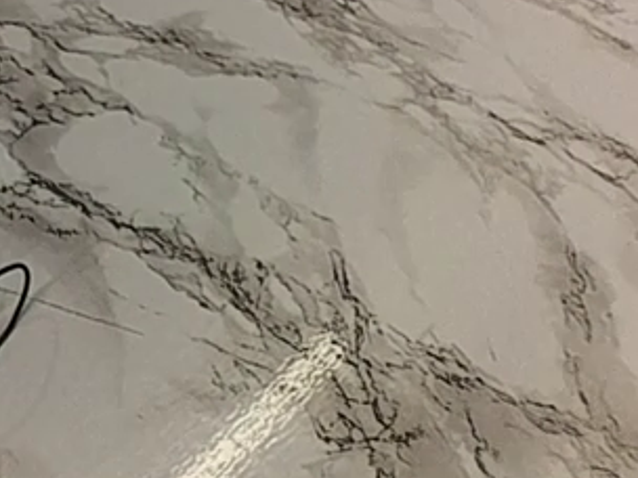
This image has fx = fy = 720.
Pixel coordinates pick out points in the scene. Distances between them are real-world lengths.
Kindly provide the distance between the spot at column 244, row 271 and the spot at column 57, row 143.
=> About 96 mm
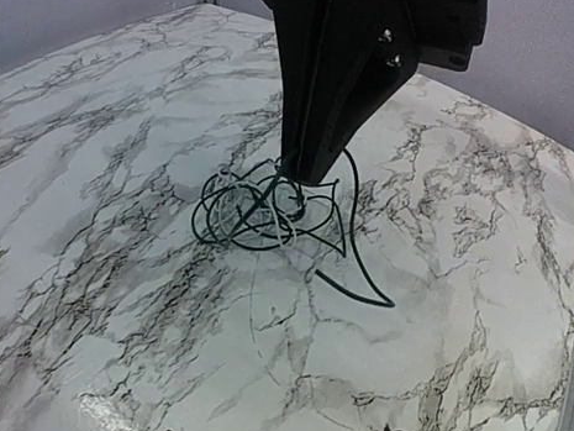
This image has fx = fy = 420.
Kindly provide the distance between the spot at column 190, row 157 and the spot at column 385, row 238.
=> About 179 mm
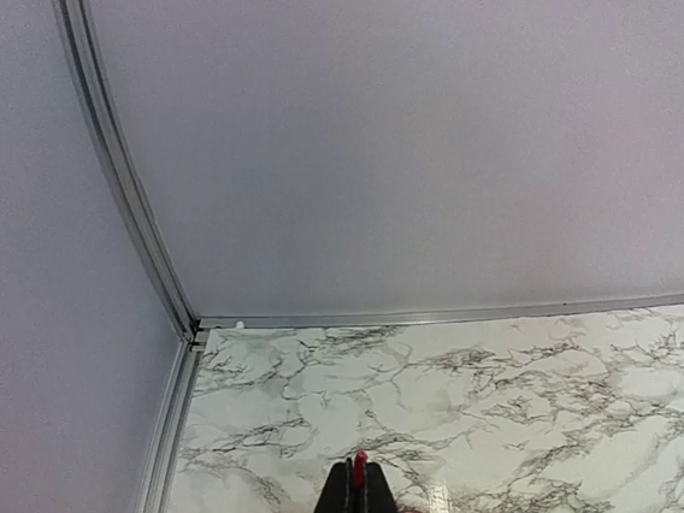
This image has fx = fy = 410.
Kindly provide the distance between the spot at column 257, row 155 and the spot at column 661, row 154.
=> About 540 mm
